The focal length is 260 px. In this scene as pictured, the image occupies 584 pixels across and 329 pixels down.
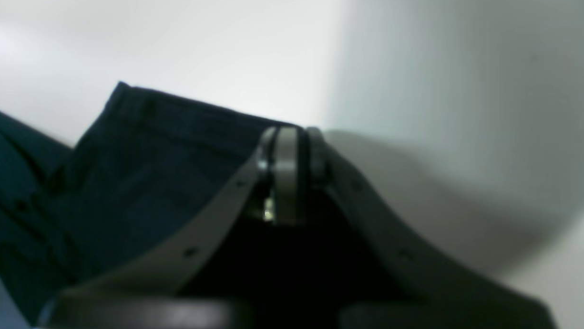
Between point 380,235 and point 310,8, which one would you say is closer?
point 380,235

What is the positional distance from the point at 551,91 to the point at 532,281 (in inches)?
2.58

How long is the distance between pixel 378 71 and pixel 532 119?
0.172 ft

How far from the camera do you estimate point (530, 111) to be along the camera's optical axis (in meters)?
0.082

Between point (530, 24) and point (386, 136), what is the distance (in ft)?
0.180

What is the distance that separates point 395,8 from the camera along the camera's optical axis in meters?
0.093

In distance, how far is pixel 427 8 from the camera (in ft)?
0.293

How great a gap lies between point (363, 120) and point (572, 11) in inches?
2.71

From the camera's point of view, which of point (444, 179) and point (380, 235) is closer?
point (380, 235)

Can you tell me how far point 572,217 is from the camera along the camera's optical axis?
0.082 metres

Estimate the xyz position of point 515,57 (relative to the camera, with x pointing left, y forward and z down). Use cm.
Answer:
(-7.2, 8.2, -3.5)

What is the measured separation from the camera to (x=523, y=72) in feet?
0.267

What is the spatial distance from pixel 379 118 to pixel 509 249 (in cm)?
6.6

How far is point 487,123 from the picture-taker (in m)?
0.088

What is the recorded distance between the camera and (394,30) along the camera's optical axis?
95mm

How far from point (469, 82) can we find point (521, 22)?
2.2cm

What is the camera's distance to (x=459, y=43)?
8.7 centimetres

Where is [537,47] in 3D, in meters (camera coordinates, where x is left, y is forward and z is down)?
(-0.077, 0.079, -0.037)

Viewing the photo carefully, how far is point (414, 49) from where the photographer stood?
0.093 metres

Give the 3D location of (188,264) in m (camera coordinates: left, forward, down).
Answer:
(0.021, 0.053, 0.020)
